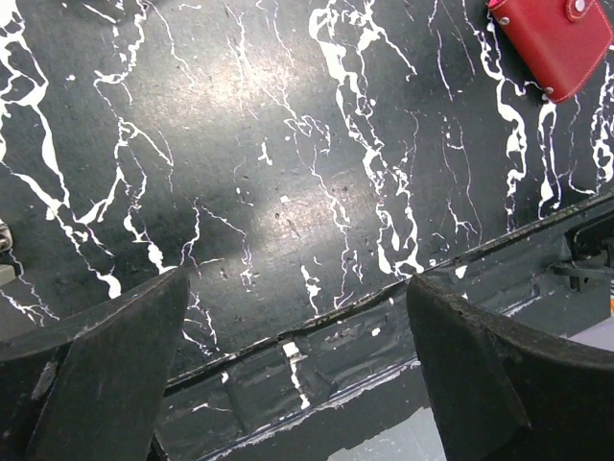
Along the camera's viewing axis, the spot at pixel [580, 358] is 67 millimetres out.
From where the picture was taken, the spot at pixel [398, 63] is about 282 millimetres away.
From the lens, the spot at pixel [597, 312] is about 395 millimetres away.
In the depth comparison of the spot at pixel [261, 186] and the spot at pixel [548, 319], the closer one is the spot at pixel [261, 186].
As the crow flies, the spot at pixel [398, 63] to the spot at pixel [580, 358] is 263 millimetres.
Seen from the camera, the spot at pixel [314, 63] lies at a depth of 262 millimetres.
Measured from the camera, the spot at pixel [515, 16] is 286 millimetres away.
